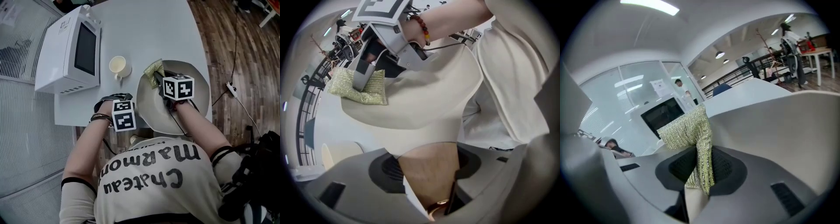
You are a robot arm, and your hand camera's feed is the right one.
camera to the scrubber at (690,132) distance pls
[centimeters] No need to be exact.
11cm
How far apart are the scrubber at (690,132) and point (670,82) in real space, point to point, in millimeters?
1841mm
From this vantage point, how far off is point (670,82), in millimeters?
1547mm
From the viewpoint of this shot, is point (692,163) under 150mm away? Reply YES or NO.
YES
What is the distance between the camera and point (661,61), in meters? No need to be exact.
1.40m
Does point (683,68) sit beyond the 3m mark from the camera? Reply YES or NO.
NO
